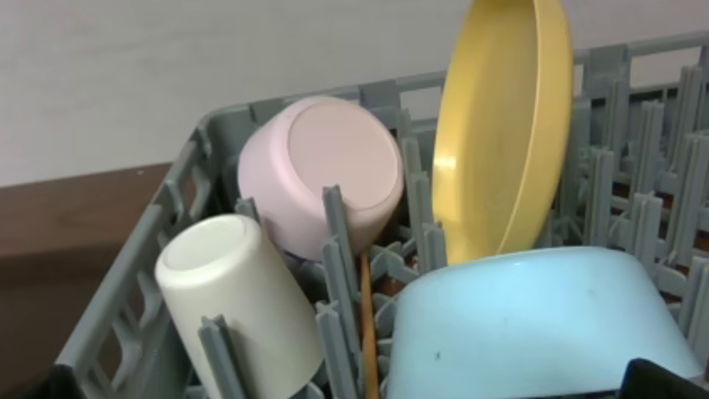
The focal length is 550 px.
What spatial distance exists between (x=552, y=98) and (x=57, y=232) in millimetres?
486

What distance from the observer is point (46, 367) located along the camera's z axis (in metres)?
0.359

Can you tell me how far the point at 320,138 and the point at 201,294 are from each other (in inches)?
5.91

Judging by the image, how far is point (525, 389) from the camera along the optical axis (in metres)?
0.169

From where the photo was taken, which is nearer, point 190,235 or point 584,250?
point 584,250

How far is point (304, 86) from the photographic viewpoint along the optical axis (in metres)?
0.586

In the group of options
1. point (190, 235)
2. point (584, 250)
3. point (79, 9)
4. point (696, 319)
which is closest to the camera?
point (584, 250)

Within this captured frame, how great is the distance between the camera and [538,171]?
0.234m

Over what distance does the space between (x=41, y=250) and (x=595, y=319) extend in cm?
49.2

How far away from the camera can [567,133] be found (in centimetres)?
23.4

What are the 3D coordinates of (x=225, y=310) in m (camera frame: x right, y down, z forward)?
(-0.061, 0.052, 0.252)

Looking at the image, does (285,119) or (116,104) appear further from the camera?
(116,104)

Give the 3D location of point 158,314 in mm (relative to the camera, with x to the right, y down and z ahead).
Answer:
(-107, 63, 292)

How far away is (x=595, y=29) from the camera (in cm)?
56.6

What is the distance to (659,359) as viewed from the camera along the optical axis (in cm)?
17.4

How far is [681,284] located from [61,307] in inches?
16.98

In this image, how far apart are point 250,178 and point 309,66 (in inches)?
9.92

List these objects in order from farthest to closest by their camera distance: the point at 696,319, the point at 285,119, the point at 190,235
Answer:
1. the point at 285,119
2. the point at 190,235
3. the point at 696,319

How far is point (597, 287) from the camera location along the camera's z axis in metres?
0.181

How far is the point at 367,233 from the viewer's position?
0.364 meters

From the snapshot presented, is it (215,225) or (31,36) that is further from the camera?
(31,36)

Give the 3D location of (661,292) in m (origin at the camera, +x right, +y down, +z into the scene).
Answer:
(0.179, 0.054, 0.319)

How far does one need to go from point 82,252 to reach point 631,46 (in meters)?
0.491
